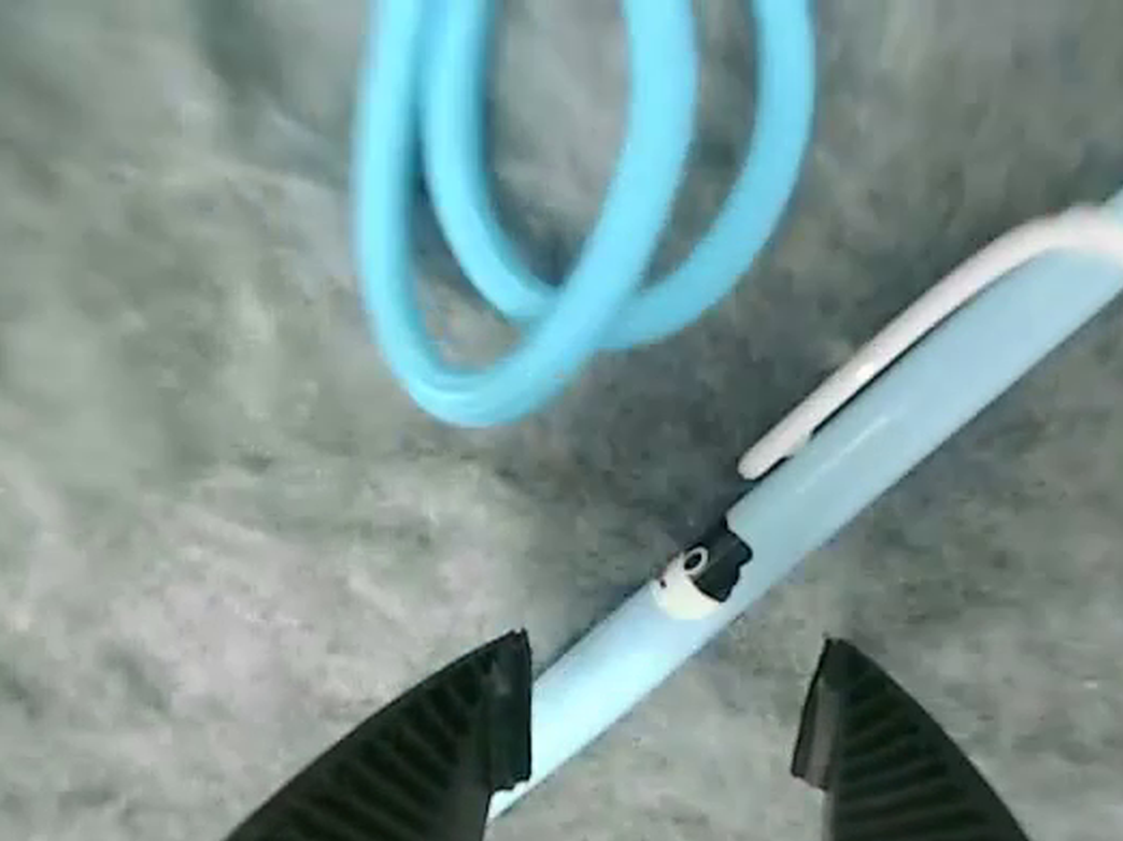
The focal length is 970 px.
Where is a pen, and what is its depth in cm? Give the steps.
Position in the image: (857, 454)
Edges: (797, 410), (873, 500)
Apparent span = √((873 - 797)² + (500 - 410)²) = 118 px
Physical span ≈ 1.5 cm
Depth = focal length × physical span / apparent span = 970 × 1.5 / 118 = 12.3 cm
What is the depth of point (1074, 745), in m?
0.141
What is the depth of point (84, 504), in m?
0.128
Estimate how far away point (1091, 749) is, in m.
0.141
